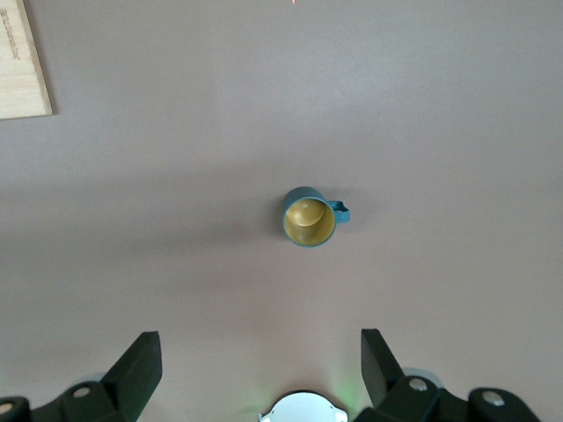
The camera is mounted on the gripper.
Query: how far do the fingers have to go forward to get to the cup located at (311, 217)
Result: I'd say 44.0 centimeters.
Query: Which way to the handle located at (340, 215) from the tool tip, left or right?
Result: Should be right.
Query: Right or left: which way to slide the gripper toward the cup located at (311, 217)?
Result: From what I can see, right.
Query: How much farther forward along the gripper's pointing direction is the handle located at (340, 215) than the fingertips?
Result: About 37.1 centimeters.
